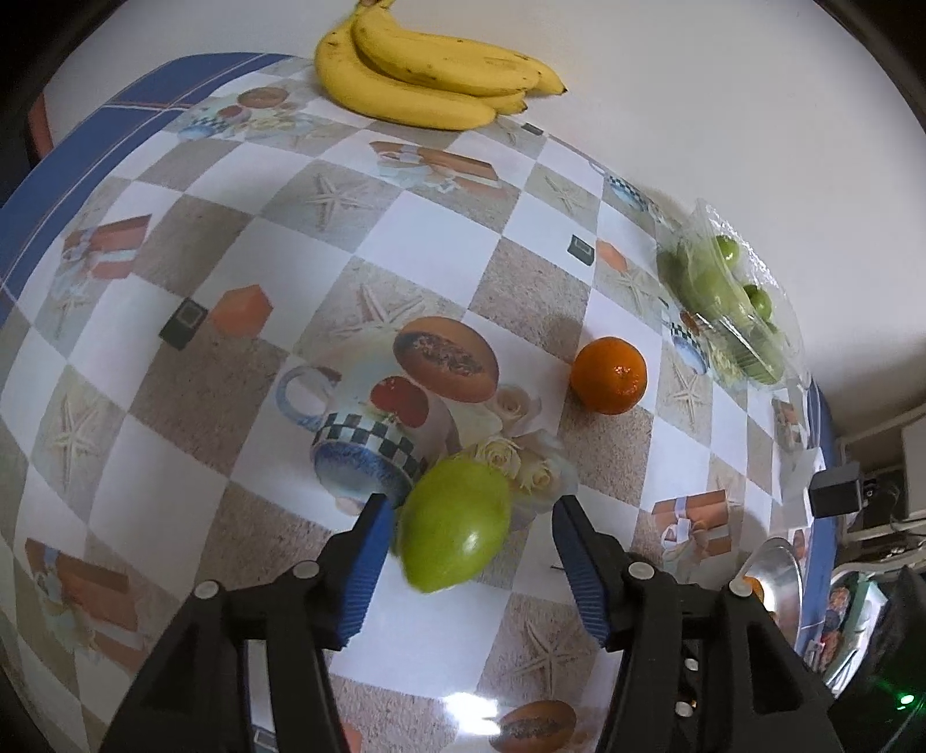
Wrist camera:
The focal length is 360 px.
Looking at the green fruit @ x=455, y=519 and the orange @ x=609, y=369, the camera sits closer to the green fruit.
